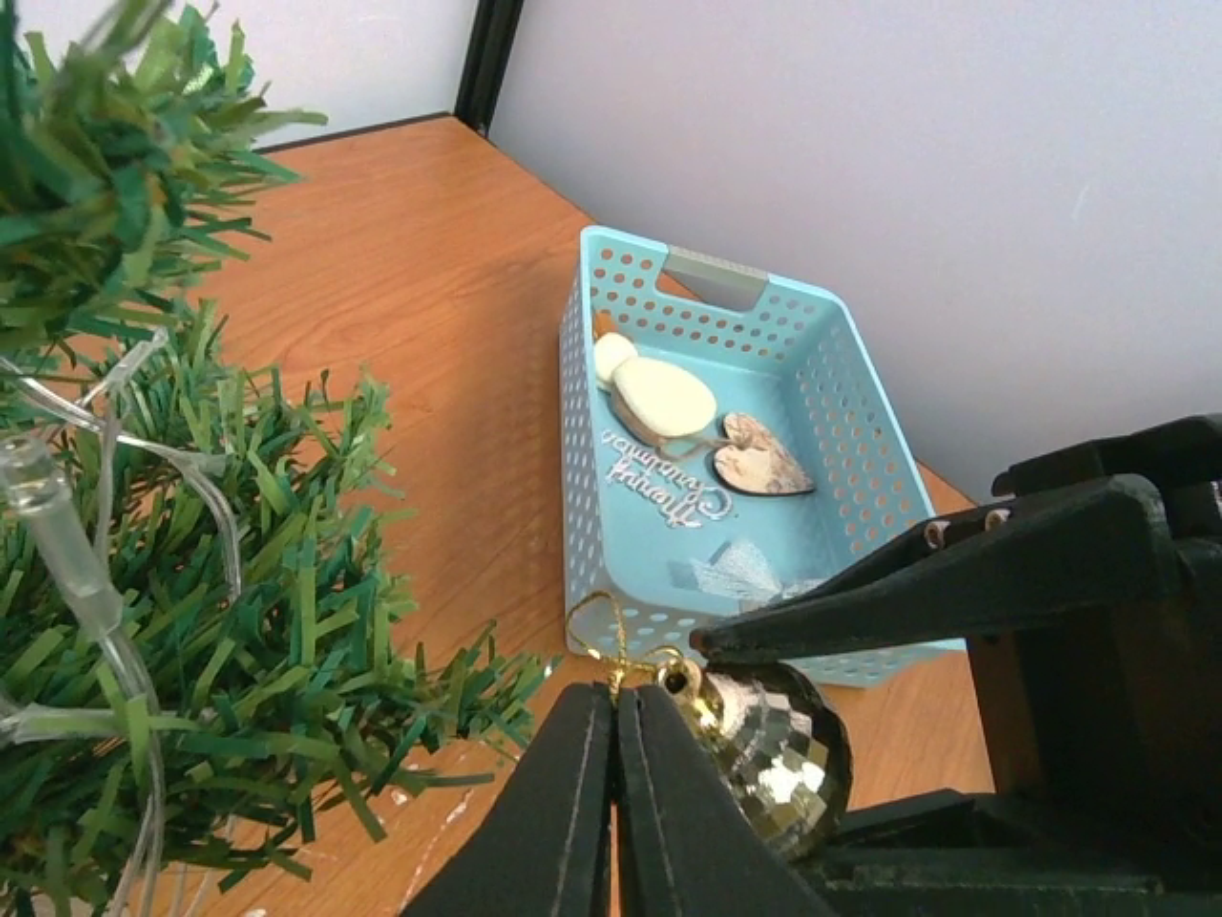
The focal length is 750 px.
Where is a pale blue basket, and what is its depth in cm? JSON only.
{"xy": [778, 352], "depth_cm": 59.2}
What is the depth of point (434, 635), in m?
0.367
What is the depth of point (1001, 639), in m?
0.168
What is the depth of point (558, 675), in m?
0.376
